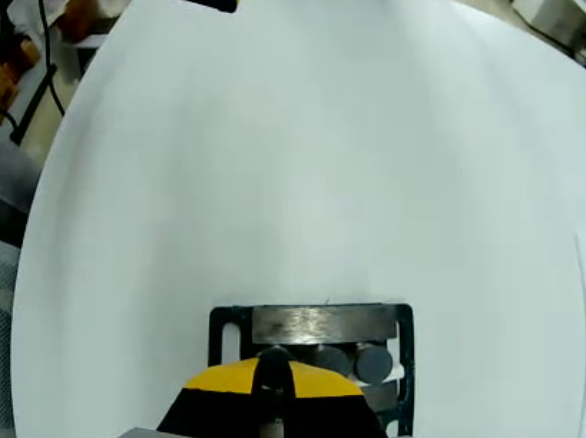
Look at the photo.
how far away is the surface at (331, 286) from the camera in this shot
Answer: I'd say 20.6 cm.
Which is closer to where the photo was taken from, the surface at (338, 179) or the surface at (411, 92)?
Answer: The surface at (338, 179), it seems.
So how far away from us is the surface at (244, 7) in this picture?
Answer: That's 32.1 cm.
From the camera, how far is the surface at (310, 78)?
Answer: 27.6 cm from the camera.
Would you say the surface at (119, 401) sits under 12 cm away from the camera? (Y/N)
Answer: N
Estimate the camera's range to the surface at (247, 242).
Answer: Its depth is about 21.2 cm.
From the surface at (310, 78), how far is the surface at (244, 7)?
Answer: Estimated: 16.2 cm.
